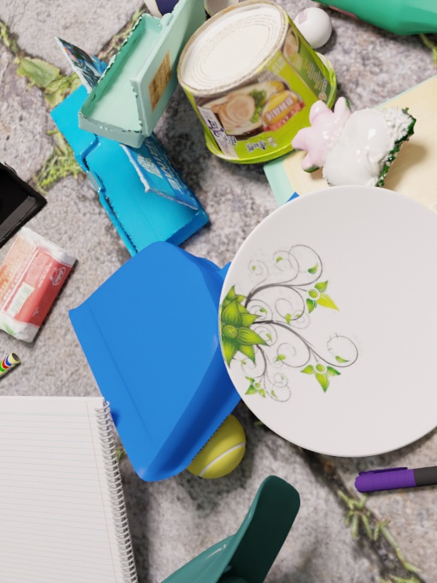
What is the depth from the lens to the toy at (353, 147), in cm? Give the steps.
Edges: (292, 139), (408, 138)
Physical size across the line of sight ~ 10.4 cm
Size in pixels = sqrt((408 - 292)**2 + (139 - 138)**2) = 116 px
Focal length ~ 740 px
Distance from the camera = focal length * physical size / size in pixels = 740 * 10.4 / 116 = 66.3 cm
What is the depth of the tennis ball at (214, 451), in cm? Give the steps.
Edges: (238, 420), (194, 475)
Physical size across the line of sight ~ 6.5 cm
Size in pixels = sqrt((238 - 194)**2 + (475 - 420)**2) = 70 px
Distance from the camera = focal length * physical size / size in pixels = 740 * 6.5 / 70 = 68.7 cm
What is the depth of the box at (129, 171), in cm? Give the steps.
Edges: (57, 39), (187, 239)
Physical size across the line of sight ~ 25.5 cm
Size in pixels = sqrt((187 - 57)**2 + (239 - 39)**2) = 239 px
Distance from the camera = focal length * physical size / size in pixels = 740 * 25.5 / 239 = 79.0 cm
